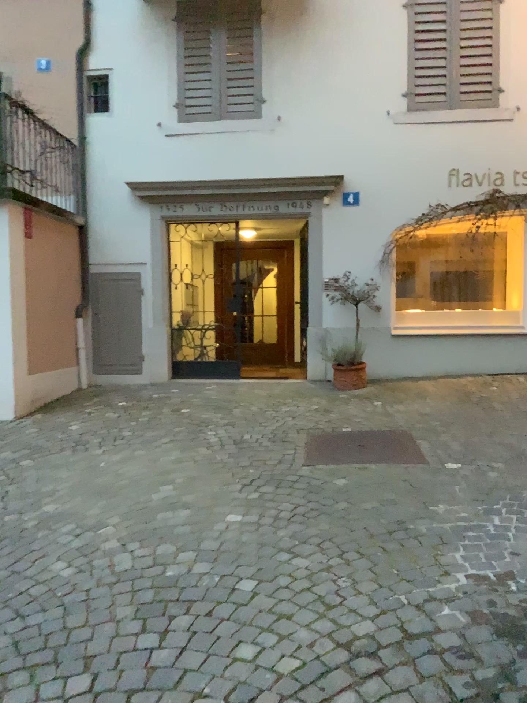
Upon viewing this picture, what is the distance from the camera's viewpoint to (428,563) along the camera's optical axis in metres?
2.54

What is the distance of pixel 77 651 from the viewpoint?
2.19m

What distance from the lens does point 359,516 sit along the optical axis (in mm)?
3115

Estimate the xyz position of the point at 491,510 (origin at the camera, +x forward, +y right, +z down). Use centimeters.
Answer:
(302, 118, 86)

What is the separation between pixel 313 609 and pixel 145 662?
65 cm

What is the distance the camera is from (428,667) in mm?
1877

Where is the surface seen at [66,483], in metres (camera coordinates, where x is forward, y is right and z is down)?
(3.90, -1.31, 0.93)

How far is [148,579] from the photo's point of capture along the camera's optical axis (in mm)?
2643

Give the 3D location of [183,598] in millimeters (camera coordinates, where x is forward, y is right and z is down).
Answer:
(2457, -330, 1072)

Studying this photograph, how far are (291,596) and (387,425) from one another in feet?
8.39

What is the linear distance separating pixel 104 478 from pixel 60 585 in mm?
1316

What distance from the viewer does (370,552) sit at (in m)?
2.70

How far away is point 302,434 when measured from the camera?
4719 mm

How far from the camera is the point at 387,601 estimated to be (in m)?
2.27

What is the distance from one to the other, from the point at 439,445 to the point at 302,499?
4.26 ft

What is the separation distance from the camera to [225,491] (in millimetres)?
3625
